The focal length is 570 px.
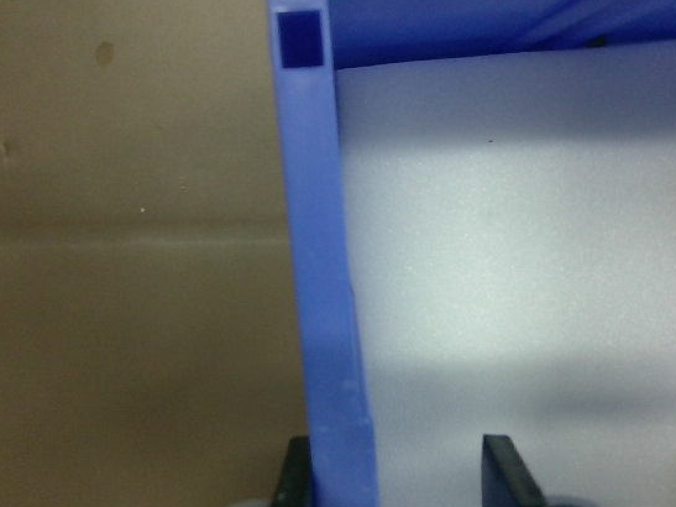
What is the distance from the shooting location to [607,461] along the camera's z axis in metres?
0.242

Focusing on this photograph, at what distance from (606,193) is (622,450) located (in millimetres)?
112

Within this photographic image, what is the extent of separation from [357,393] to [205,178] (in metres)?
0.155

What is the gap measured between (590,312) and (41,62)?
250mm

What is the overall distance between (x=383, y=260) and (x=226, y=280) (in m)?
0.075

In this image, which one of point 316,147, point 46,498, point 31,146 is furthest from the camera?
point 46,498

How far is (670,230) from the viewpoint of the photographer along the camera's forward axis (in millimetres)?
226

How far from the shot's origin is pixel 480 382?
0.238 meters

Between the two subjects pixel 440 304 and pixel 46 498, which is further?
pixel 46 498

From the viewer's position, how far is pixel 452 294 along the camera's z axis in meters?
0.232

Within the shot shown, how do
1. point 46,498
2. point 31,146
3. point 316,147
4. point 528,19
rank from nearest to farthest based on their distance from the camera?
point 316,147 → point 528,19 → point 31,146 → point 46,498

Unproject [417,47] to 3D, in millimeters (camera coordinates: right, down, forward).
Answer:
(28, -73, 202)

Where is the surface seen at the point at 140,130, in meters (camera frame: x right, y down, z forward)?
(-0.084, -0.052, 0.248)

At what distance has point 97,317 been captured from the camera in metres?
0.263

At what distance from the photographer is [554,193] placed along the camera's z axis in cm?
22.5

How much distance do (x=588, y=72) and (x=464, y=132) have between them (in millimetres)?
53

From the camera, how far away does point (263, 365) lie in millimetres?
268

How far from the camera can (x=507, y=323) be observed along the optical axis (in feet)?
0.779

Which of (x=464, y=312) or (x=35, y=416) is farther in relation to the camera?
(x=35, y=416)

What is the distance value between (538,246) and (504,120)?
5.2 centimetres

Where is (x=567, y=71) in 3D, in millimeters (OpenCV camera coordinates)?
(89, -70, 218)

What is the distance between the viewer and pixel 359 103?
0.721 ft

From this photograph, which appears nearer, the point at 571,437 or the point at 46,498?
the point at 571,437
